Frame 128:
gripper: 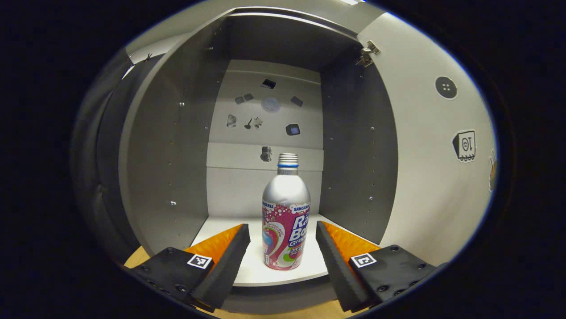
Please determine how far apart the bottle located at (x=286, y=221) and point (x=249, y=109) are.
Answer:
Roughly 34.8 centimeters.
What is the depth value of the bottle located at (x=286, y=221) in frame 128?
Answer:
Roughly 14.5 centimeters.
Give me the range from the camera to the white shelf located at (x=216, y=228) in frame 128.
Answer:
Roughly 25.6 centimeters.
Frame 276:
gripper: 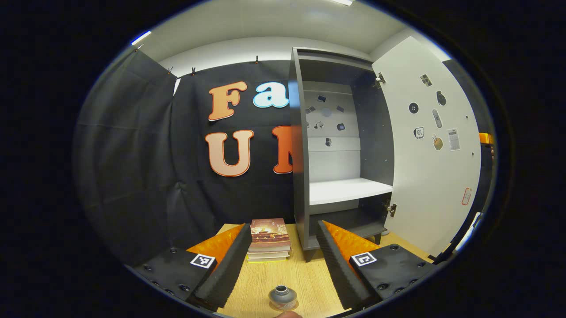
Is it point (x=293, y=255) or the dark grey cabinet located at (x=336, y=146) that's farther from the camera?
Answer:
The dark grey cabinet located at (x=336, y=146).
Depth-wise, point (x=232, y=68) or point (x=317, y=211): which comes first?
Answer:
Point (x=317, y=211).
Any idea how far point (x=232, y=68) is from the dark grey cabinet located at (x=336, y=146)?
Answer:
Roughly 97.8 centimeters.
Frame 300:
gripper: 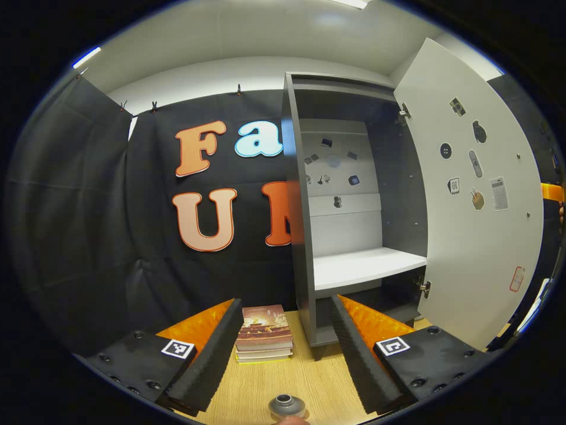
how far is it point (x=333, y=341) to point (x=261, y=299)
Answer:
Roughly 47.8 centimeters.
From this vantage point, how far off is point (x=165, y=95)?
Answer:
Roughly 87.0 centimeters.
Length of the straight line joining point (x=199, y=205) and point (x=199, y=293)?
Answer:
Roughly 48.2 centimeters.
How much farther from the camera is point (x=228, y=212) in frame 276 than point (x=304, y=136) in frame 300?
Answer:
12.6 centimeters.
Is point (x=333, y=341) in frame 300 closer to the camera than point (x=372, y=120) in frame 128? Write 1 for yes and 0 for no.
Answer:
0
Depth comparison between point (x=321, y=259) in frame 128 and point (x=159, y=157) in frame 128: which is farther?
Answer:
Point (x=321, y=259) in frame 128.
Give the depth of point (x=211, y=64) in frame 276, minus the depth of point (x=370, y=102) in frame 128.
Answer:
56.9 centimeters.
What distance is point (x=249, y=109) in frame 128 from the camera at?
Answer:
Roughly 37.5 centimeters.
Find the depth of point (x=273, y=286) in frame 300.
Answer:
Roughly 78.6 centimeters.
